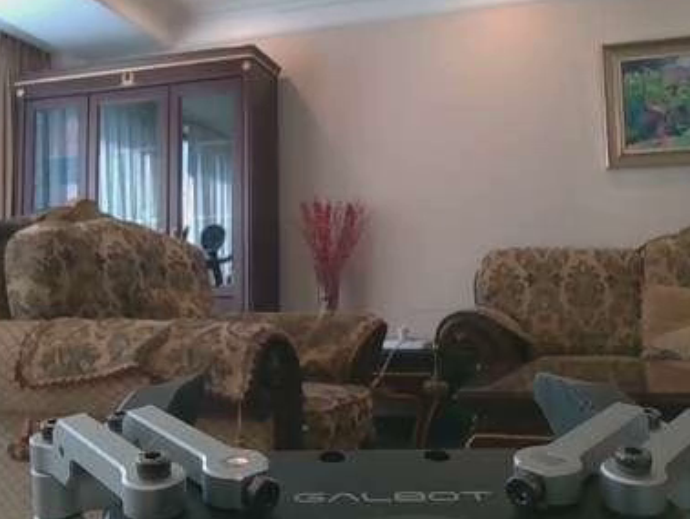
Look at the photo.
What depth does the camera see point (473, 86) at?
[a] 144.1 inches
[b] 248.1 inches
[a]
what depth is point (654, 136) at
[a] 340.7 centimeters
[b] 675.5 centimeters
[a]
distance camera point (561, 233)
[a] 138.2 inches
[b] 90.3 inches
[a]
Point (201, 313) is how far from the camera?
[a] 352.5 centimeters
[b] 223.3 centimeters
[b]
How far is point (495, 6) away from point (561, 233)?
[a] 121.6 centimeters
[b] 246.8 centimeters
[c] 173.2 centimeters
[a]
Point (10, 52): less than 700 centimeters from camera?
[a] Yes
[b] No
[a]
